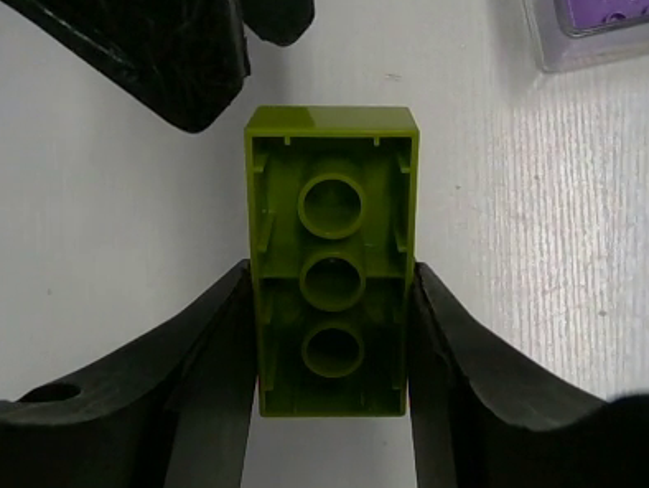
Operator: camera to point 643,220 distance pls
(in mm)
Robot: Roughly 270 mm from the viewpoint.
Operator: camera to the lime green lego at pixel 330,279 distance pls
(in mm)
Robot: Roughly 132 mm from the viewpoint.
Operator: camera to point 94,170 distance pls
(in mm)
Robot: Roughly 314 mm from the viewpoint.
